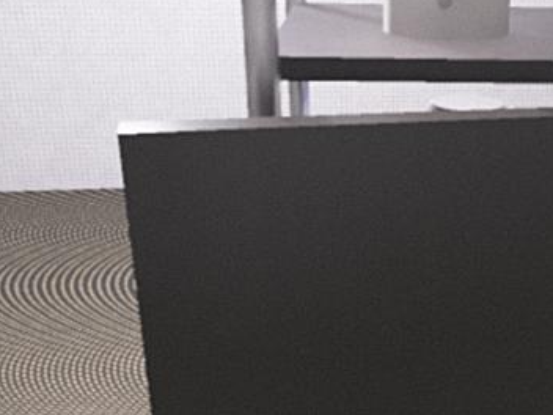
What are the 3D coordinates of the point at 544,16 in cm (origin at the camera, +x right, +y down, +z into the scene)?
(21.5, -15.6, 63.1)

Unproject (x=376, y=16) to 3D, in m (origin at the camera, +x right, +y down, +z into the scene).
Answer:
(0.077, -0.147, 0.622)

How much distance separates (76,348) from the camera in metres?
2.26

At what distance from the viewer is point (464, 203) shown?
396mm

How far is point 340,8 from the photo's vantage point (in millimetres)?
671

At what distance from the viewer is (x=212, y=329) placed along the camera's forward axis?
405 millimetres

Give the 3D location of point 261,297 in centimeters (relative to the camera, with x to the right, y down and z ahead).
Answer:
(-0.6, 4.4, 40.2)

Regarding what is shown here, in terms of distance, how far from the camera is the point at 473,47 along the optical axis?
478mm

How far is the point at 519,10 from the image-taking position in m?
0.67

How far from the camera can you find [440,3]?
47.9cm

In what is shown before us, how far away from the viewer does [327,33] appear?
53.3 cm

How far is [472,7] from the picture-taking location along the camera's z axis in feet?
1.64
